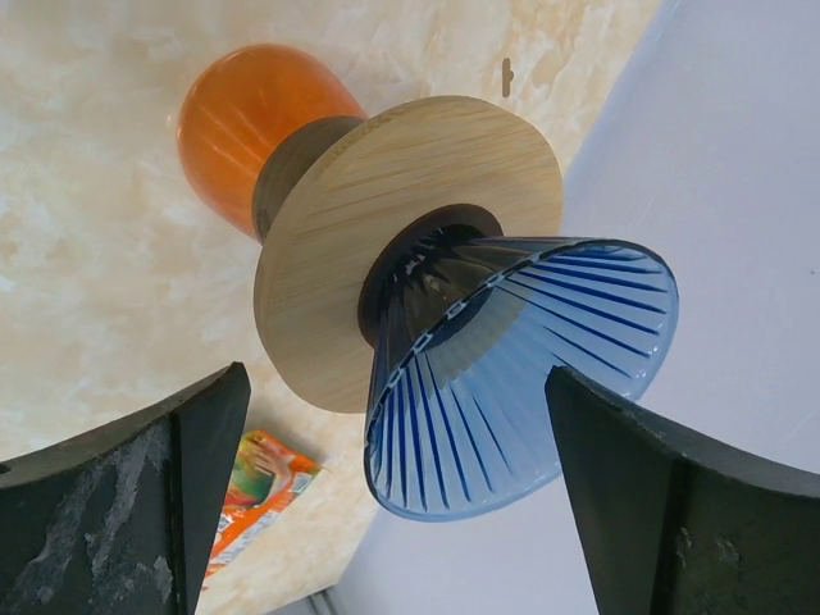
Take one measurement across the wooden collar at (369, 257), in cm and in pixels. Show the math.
True size: about 10.4 cm
Opposite edges: (267, 353), (521, 118)
Apparent size = sqrt((521 - 267)^2 + (353 - 118)^2) = 346 px
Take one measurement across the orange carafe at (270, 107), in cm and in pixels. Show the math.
True size: about 8.3 cm
Opposite edges: (196, 190), (314, 59)
Apparent size = sqrt((314 - 196)^2 + (190 - 59)^2) = 176 px
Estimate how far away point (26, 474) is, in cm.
7.2
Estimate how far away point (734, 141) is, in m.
0.339
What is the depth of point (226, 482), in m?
0.132
